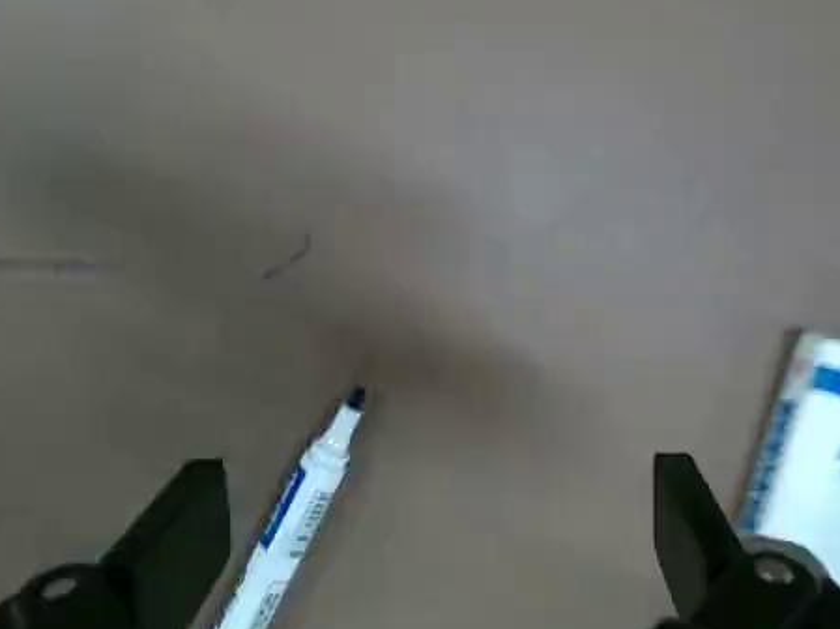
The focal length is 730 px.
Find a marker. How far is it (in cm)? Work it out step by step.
Pixel: (300, 511)
Edge pixels: (271, 513), (314, 535)
Size in pixels = sqrt((314 - 271)^2 + (535 - 513)^2) = 48 px
Real size: about 1.6 cm
Depth = focal length * real size / size in pixels = 730 * 1.6 / 48 = 24.3 cm
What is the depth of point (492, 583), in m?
0.245
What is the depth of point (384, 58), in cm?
24.2
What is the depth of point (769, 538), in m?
0.238
